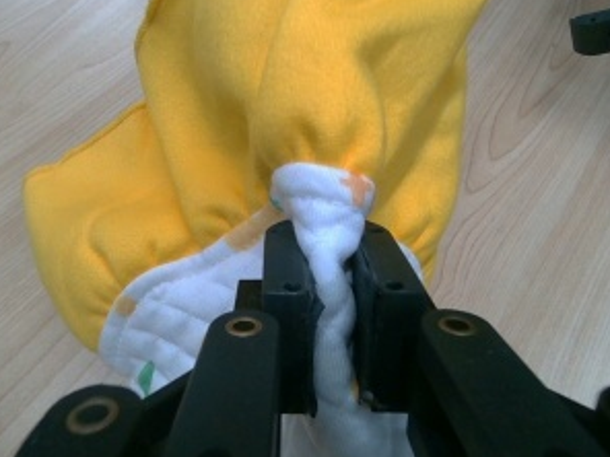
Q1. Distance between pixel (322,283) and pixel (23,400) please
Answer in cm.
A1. 17.4cm

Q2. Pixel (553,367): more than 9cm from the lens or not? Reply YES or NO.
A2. YES

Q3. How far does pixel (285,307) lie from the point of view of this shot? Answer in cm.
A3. 7.5cm

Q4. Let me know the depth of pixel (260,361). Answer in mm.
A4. 63mm

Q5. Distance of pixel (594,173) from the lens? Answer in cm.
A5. 26.7cm

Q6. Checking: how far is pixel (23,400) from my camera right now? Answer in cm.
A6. 18.5cm

